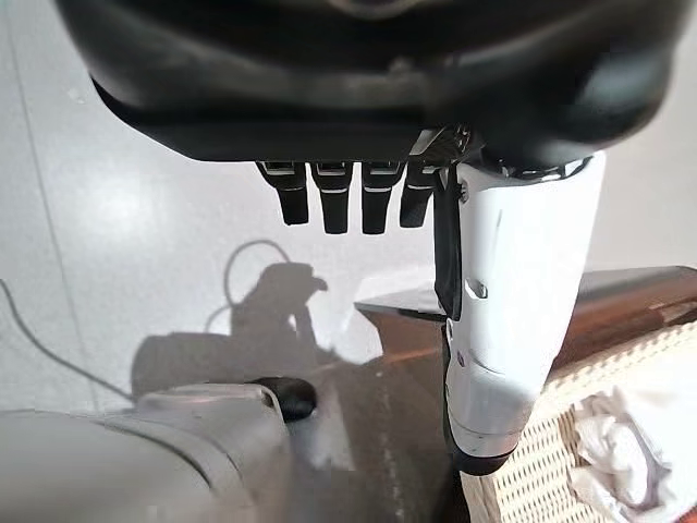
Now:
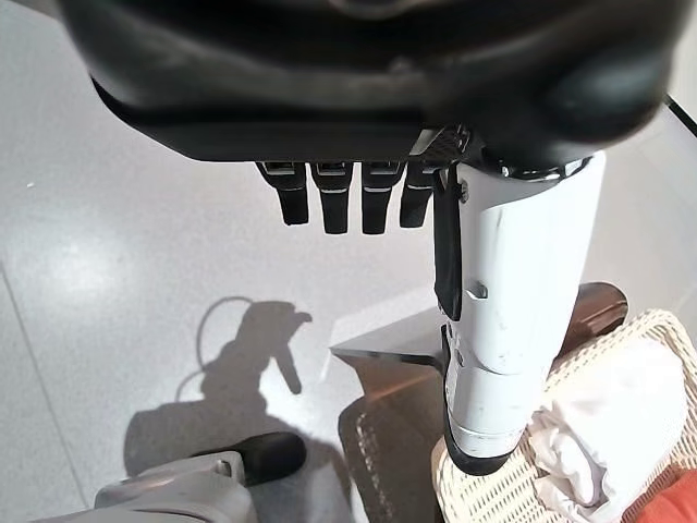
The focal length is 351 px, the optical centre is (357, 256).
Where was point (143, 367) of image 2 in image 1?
[166, 291]
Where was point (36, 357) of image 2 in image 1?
[64, 266]
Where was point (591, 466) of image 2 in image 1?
[649, 465]
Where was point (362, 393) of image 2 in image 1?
[380, 353]
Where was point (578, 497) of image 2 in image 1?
[625, 495]
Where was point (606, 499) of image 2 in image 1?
[658, 503]
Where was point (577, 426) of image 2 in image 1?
[642, 417]
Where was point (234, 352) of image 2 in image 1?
[257, 291]
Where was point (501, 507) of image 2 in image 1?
[528, 490]
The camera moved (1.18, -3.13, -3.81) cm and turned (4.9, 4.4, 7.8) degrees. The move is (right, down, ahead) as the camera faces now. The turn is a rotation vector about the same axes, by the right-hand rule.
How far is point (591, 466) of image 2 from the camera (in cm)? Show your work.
Same point in image 1: (649, 465)
Lens distortion: small
With the camera's turn undone = (649, 465) rotated by (-4.9, -4.4, -7.8) degrees = (646, 453)
Disparity in x = 646 - 591 = 55 px
Pixels from centre = 646 - 357 = 289 px
Depth = (focal length × move right - pixels from centre × move ahead) / disparity = (351 × 1.18 - 289 × (-3.81)) / 55 = (414.18 - (-1101.09)) / 55 = 1515.27 / 55 = 27.6 cm
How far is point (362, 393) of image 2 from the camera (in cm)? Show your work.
Same point in image 1: (380, 353)
Lens distortion: small
With the camera's turn undone = (380, 353) rotated by (-4.9, -4.4, -7.8) degrees = (369, 383)
Disparity in y = 383 - 393 = -10 px
Pixels from centre = 383 - 256 = 127 px
Depth = (focal length × move down - pixels from centre × move ahead) / disparity = (351 × (-3.13) - 127 × (-3.81)) / (-10) = (-1098.63 - (-483.87)) / (-10) = -614.76 / (-10) = 61.5 cm
